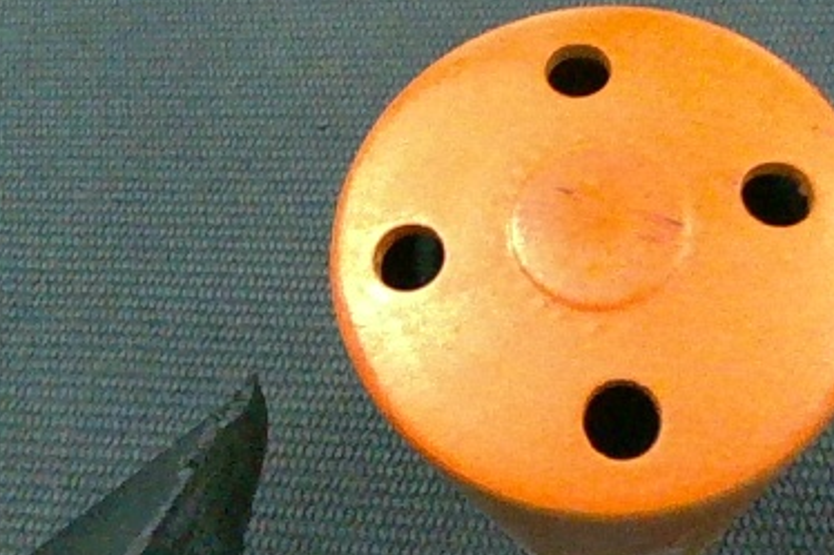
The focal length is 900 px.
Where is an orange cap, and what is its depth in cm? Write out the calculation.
Position in the image: (612, 235)
Opposite edges: (419, 77), (801, 449)
Apparent size = √((801 − 419)² + (449 − 77)²) = 533 px
Physical size ≈ 4.6 cm
Distance from the camera = focal length × physical size ÷ apparent size = 900 × 4.6 ÷ 533 = 7.8 cm
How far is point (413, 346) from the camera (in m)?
0.072
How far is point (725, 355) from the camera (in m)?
0.070
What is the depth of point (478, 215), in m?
0.076
